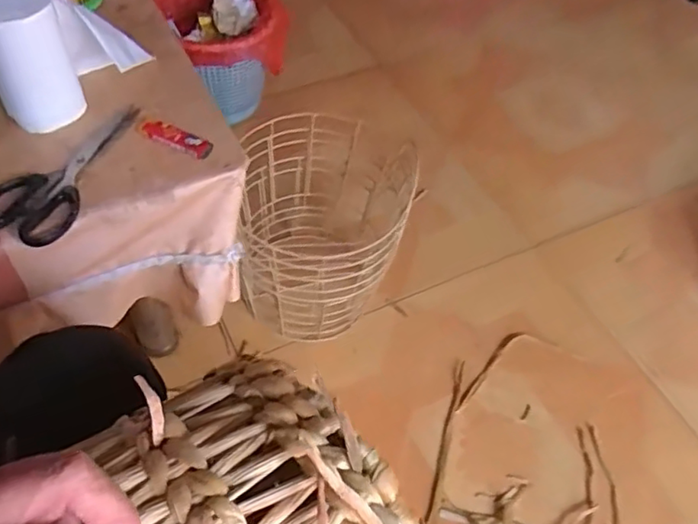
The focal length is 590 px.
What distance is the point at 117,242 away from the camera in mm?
577

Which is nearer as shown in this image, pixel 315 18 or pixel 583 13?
pixel 315 18

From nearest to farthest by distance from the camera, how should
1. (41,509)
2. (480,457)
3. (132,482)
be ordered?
(41,509)
(132,482)
(480,457)

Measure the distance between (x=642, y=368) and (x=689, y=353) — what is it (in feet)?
0.33

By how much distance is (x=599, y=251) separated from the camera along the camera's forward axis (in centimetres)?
114.9

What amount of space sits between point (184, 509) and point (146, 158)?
0.41m

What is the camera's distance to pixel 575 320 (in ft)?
3.45

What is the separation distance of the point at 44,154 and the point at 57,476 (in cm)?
44.8

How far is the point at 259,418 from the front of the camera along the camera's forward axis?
31.8 cm

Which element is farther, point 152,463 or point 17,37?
point 17,37

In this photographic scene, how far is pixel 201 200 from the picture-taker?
0.60 meters

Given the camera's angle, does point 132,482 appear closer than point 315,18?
Yes

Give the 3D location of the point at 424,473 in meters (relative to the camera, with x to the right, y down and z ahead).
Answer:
(0.108, 0.305, 0.868)

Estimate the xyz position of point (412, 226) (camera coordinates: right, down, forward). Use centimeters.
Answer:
(11.7, -6.6, 112.0)

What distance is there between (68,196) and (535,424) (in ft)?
2.43

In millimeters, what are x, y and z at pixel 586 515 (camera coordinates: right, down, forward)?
(331, 356, 857)

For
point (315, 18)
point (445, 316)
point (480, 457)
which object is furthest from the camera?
point (315, 18)

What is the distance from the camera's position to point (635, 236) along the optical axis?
1.18m

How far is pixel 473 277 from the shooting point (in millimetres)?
1074

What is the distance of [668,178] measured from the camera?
128.7 centimetres

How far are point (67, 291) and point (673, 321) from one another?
999 millimetres

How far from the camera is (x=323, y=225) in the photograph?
3.528 feet

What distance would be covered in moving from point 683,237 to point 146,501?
1.19 m
